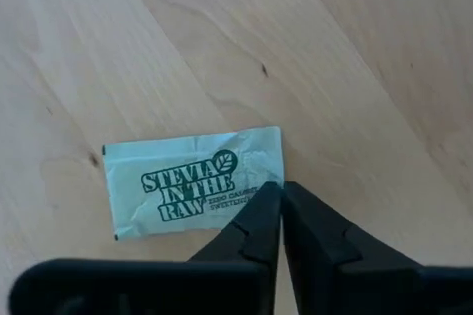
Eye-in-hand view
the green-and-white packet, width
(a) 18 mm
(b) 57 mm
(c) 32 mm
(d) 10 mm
(c)
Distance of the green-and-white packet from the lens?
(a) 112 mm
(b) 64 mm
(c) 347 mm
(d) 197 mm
(a)
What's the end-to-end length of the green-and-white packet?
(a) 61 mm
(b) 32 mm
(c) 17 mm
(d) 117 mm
(a)
